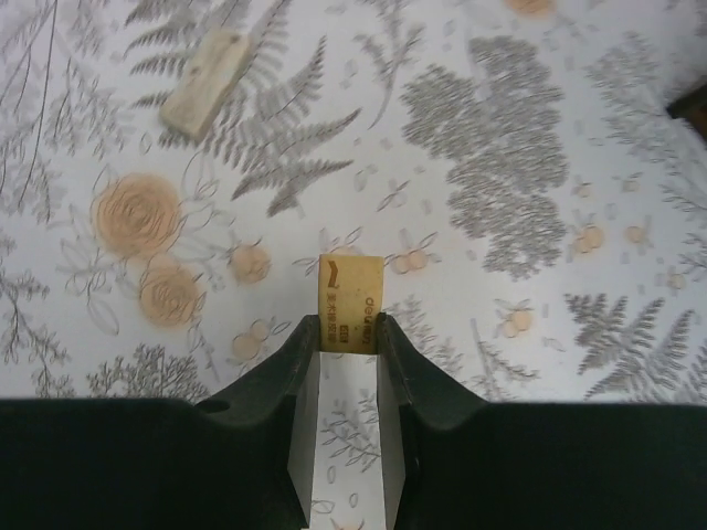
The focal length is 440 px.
- Please tell me the depth of the spot at (249,129) as seen from the camera.
- ~214 mm
- how far away is the spot at (31,317) from the camera in this shot
- ~194 mm
- Distance from camera to the spot at (401,152): does it exceed 420 mm?
- nope
- How much distance lies between the spot at (249,129) and the spot at (625,339), point to point?
- ~219 mm
